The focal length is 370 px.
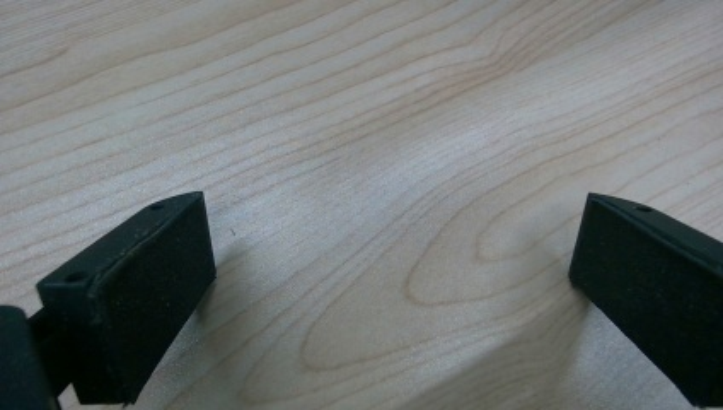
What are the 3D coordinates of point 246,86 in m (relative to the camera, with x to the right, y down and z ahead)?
(-0.038, -0.039, 0.120)

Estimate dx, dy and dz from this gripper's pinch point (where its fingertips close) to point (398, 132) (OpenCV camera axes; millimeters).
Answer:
(1, -24, 2)

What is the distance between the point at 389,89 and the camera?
12.0 centimetres

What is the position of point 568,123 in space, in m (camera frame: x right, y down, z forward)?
(0.065, -0.026, 0.115)

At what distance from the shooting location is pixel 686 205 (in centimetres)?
10.4

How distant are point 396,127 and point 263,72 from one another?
0.159ft

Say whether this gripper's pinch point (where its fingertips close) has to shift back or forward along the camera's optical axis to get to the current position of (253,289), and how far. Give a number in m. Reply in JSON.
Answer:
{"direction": "back", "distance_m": 0.018}

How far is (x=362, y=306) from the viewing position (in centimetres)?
9.2

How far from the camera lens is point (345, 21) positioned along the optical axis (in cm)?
13.3

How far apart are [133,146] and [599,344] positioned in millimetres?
138

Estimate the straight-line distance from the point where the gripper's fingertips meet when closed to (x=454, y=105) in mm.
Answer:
40

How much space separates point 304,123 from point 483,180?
56mm

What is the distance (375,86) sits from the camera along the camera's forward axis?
4.75 inches

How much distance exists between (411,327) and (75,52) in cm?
14.3

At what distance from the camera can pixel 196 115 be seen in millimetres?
116

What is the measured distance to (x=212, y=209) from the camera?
10.3 cm

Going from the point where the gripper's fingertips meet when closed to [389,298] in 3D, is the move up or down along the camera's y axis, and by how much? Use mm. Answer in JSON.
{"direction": "down", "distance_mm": 21}

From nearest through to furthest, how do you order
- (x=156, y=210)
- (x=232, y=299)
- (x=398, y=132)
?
(x=156, y=210) → (x=232, y=299) → (x=398, y=132)

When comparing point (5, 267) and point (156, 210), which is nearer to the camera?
point (156, 210)

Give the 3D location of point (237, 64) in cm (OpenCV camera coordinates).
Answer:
(-4.2, -4.8, 12.4)

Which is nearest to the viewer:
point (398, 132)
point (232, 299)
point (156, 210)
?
point (156, 210)

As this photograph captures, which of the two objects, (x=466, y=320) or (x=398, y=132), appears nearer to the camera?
(x=466, y=320)

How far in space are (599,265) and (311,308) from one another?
0.065 m

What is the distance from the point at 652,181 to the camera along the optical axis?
4.22 inches

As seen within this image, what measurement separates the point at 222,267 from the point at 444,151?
2.77 inches

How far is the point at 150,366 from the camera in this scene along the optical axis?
0.204 feet
